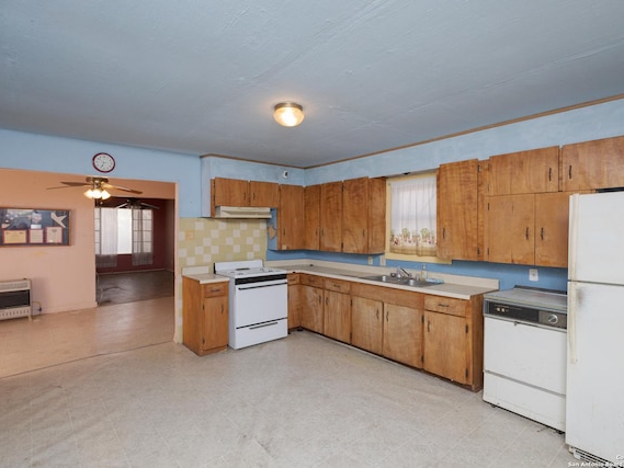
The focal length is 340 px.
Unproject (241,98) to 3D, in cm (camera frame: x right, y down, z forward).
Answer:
(-52, -100, 250)

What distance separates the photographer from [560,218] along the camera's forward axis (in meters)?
2.68

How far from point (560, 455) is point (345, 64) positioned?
281cm

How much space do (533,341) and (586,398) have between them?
46cm

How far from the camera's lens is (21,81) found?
2.22 metres

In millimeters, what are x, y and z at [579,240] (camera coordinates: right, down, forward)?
(1743, 43, 2224)

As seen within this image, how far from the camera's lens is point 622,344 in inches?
80.3

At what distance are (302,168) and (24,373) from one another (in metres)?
4.15

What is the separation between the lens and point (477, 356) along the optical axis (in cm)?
307

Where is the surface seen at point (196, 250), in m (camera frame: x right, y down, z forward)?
(-1.54, 0.22, 4.55)

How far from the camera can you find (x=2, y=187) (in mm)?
5429

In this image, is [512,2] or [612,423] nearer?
[512,2]

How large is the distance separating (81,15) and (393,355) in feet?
12.0

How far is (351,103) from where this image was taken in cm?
263

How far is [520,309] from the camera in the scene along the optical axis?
103 inches

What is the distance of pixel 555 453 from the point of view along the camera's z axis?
7.30 feet

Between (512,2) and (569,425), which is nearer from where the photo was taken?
(512,2)

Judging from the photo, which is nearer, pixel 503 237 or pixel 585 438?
pixel 585 438

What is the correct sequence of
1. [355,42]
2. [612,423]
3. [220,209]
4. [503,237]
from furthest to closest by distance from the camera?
[220,209], [503,237], [612,423], [355,42]

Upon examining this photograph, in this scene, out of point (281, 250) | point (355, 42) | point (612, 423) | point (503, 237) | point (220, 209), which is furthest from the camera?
point (281, 250)

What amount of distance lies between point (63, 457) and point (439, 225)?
358cm

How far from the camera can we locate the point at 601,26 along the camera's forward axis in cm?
164

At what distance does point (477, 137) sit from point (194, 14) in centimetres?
279
